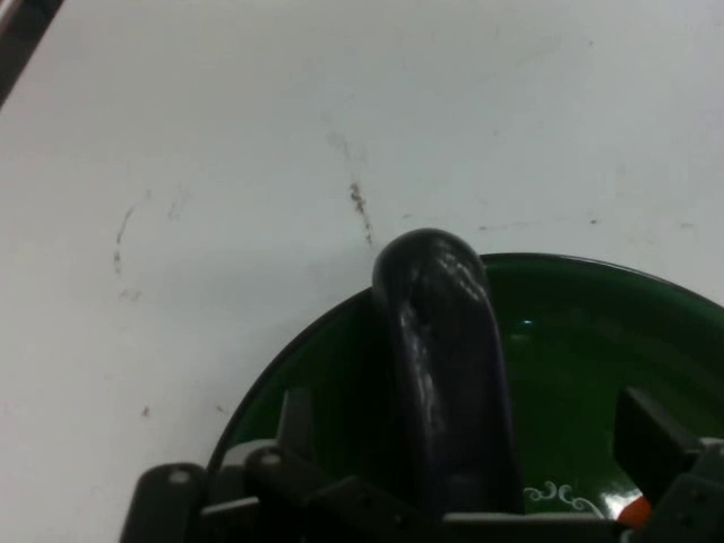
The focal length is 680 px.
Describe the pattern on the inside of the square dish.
The dish is round, with pale swirls.
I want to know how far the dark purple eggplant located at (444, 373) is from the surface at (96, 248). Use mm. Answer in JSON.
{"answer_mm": 191}
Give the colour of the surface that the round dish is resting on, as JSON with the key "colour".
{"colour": "white"}
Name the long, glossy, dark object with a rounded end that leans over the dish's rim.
It is an eggplant.
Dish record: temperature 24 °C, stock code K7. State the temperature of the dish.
24 °C
